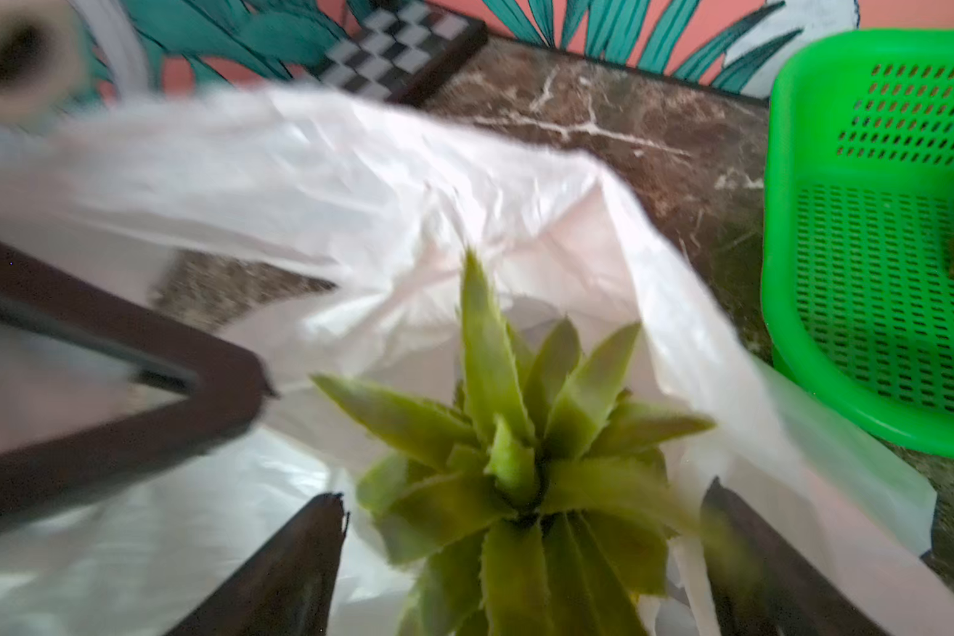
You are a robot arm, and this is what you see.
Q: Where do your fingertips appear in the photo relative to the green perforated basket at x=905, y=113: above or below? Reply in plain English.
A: The fingertips appear below the green perforated basket at x=905, y=113 in the photo.
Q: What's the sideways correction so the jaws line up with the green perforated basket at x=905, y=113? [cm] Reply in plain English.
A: 29 cm to the right to line up with the green perforated basket at x=905, y=113.
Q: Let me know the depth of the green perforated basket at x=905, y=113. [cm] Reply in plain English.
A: I'd estimate 31 cm.
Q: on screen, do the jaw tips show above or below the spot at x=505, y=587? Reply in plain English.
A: In the photo, the jaw tips are above the spot at x=505, y=587.
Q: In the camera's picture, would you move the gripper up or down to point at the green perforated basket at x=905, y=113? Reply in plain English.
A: It's up.
